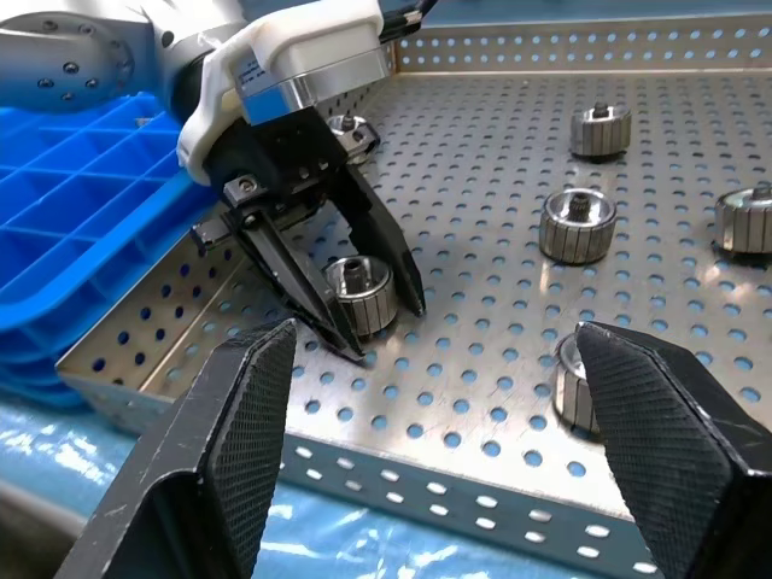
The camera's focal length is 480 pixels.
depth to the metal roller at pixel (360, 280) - 22.0cm
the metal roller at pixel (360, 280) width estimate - 2.7cm
